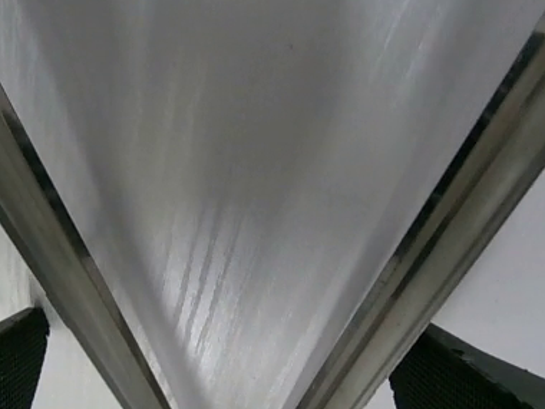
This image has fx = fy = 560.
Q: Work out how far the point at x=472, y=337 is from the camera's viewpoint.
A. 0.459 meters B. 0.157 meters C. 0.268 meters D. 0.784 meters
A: B.
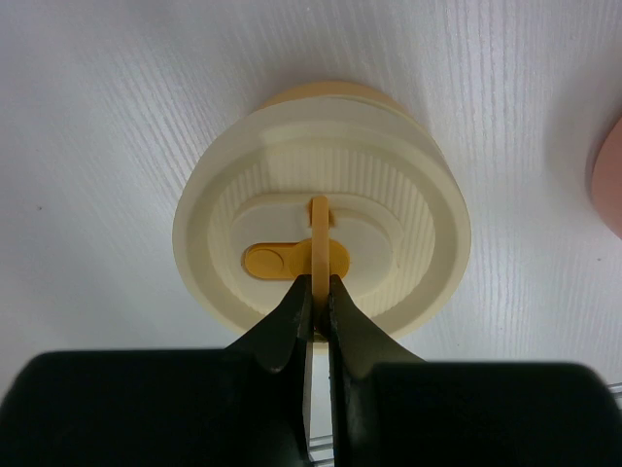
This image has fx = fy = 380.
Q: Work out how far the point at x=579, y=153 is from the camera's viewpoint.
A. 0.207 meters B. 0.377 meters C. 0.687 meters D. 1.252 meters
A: A.
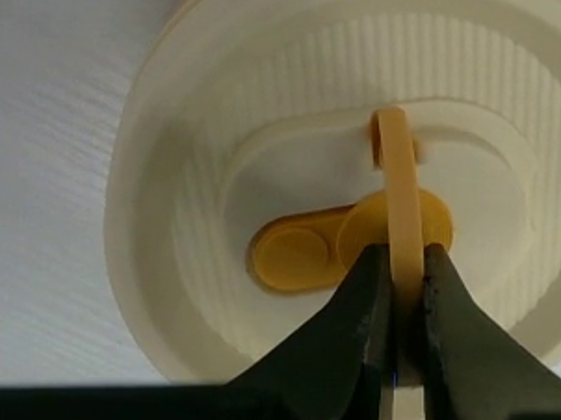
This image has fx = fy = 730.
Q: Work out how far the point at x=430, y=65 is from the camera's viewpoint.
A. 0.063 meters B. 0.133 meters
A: B.
